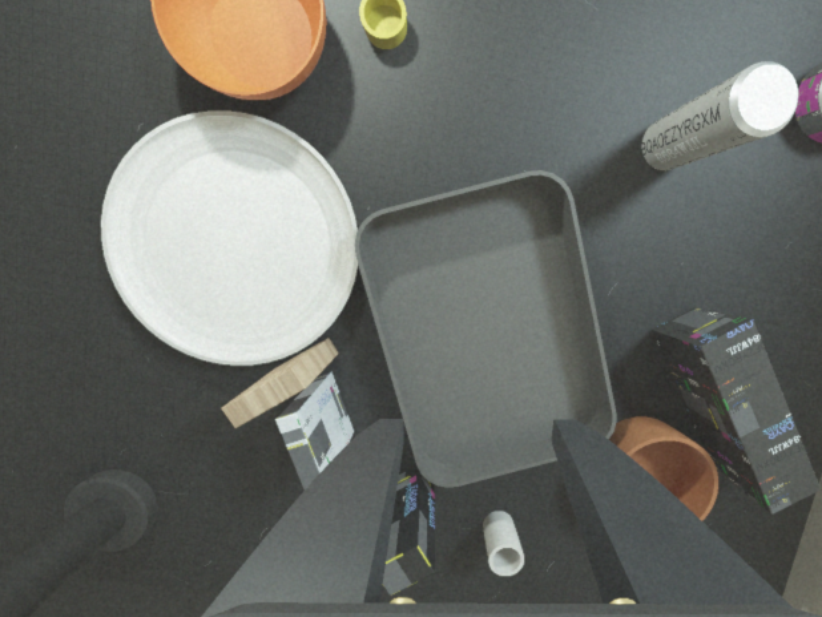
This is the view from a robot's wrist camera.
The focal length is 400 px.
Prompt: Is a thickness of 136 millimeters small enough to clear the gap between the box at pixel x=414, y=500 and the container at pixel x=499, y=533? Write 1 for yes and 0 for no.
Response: 0

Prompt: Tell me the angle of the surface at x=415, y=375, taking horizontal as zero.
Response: approximately 0°

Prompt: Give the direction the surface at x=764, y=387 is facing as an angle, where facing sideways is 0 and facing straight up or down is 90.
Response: approximately 90°

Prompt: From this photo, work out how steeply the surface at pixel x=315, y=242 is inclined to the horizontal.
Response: approximately 0°

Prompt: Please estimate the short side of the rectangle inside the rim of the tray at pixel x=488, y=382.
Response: approximately 210 millimeters

